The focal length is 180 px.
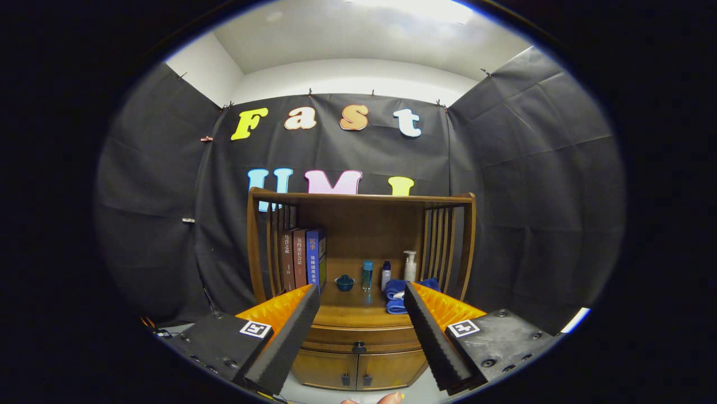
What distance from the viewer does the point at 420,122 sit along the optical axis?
116.5cm

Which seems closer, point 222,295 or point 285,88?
point 222,295

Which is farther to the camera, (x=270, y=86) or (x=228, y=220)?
(x=270, y=86)

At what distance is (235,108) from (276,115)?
52.3cm

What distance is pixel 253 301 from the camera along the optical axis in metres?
0.977

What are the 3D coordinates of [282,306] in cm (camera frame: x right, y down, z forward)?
(-5.3, 7.4, 9.8)

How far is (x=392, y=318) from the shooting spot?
0.425 metres

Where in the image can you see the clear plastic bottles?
(368,275)

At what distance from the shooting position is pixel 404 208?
753 millimetres

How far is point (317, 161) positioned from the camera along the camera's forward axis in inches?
42.18

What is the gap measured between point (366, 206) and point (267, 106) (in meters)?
1.261

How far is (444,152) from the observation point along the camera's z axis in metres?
1.135

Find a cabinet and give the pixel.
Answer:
[358,359]

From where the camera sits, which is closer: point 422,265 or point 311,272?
point 311,272

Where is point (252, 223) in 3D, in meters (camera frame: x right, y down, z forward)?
(-0.261, 0.039, 0.381)

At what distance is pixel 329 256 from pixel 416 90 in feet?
5.379

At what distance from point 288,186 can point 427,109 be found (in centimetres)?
123.9

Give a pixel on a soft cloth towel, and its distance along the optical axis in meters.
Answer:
(397, 295), 0.469 meters

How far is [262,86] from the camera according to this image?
1.159m

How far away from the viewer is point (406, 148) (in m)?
1.120
